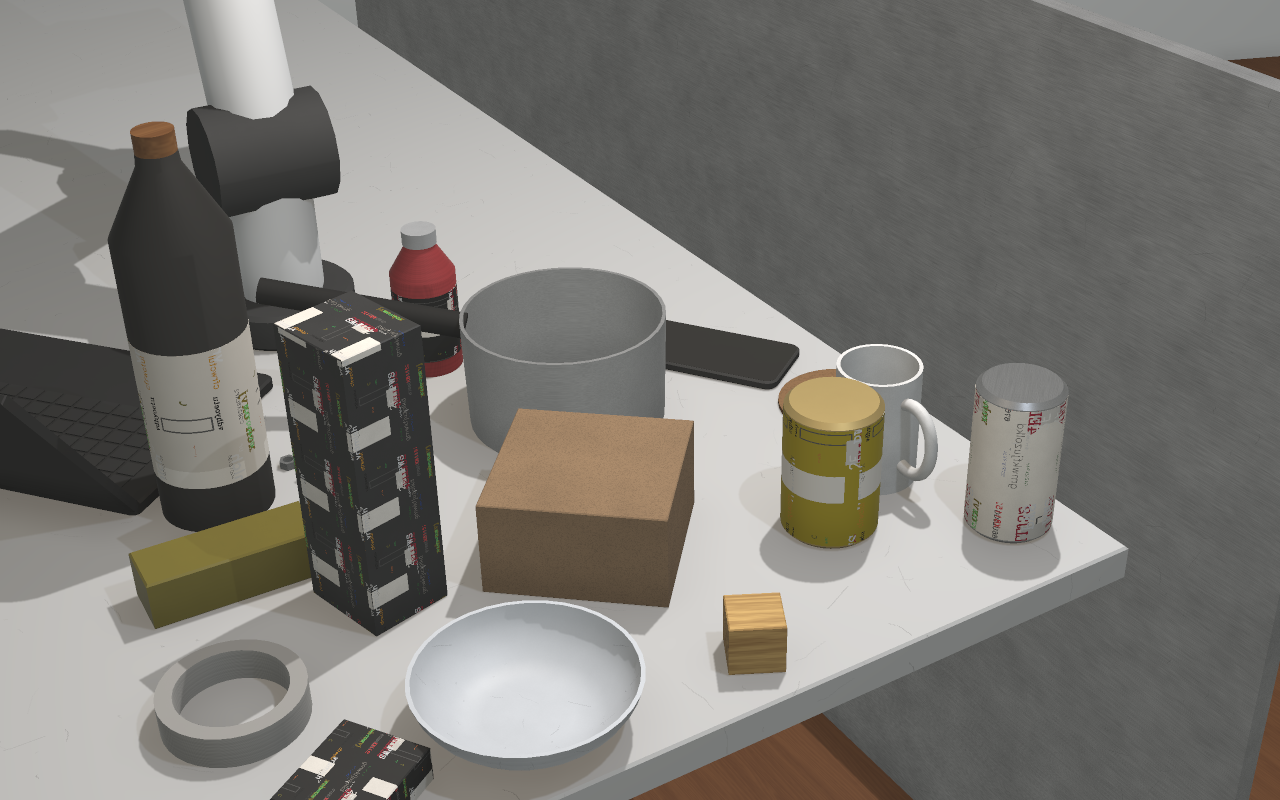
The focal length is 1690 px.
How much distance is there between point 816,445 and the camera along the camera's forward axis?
3.964ft

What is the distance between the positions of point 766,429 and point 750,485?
0.09 metres

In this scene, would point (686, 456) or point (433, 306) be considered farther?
point (433, 306)

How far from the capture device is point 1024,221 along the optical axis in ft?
4.98

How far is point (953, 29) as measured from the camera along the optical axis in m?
1.53

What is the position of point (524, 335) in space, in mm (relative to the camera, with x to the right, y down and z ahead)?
(-101, -56, 1474)

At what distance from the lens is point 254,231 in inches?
59.08

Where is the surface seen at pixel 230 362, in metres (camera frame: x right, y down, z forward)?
(-0.300, -0.027, 1.234)

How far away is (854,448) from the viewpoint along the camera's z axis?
1208 mm

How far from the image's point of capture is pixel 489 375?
134.1 centimetres

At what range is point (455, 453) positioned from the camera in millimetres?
1380

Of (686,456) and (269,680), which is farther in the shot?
(686,456)

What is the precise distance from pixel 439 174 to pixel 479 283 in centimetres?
27.7

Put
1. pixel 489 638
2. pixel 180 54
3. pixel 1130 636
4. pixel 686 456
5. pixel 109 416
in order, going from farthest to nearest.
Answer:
pixel 180 54
pixel 1130 636
pixel 109 416
pixel 686 456
pixel 489 638

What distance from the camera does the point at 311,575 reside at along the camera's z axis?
1214mm

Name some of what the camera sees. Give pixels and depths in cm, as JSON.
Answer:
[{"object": "pot", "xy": [541, 333], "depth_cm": 148.0}, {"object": "bottle", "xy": [427, 287], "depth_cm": 144.3}]

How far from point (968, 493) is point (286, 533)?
1.656 ft

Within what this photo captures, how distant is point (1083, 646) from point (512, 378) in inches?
25.75
